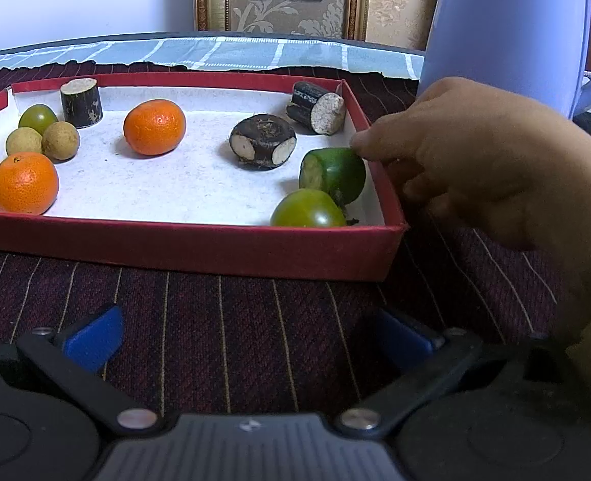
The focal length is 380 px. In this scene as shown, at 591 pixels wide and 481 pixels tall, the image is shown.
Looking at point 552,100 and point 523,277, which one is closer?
point 523,277

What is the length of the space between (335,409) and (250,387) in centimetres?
3.2

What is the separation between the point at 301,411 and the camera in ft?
0.41

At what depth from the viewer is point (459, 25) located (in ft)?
0.81

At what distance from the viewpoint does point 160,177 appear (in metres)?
0.22

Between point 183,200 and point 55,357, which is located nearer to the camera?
point 55,357

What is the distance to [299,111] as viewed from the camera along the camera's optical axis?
0.882ft

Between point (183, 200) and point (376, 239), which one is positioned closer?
point (376, 239)

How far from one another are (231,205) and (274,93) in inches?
5.27

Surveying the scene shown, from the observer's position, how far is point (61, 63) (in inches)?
17.26

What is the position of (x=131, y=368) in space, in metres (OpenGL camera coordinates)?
(-0.061, -0.050, -0.131)

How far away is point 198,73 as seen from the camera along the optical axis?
28.3 centimetres

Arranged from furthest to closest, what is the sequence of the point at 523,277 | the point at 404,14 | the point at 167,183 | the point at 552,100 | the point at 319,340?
1. the point at 404,14
2. the point at 552,100
3. the point at 167,183
4. the point at 523,277
5. the point at 319,340

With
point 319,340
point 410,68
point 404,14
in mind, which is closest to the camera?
point 319,340

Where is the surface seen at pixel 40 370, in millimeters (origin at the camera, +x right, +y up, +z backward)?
(-53, -29, -65)

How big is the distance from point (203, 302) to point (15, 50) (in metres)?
0.78

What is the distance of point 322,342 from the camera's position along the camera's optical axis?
150 millimetres

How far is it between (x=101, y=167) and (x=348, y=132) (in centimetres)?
17.4

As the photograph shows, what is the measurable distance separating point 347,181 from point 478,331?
98 millimetres

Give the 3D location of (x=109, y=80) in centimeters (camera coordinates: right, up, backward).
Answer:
(-15.8, 13.7, -28.0)

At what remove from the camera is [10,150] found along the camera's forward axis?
0.21m

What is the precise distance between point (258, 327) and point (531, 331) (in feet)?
0.42

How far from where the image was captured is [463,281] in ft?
0.58
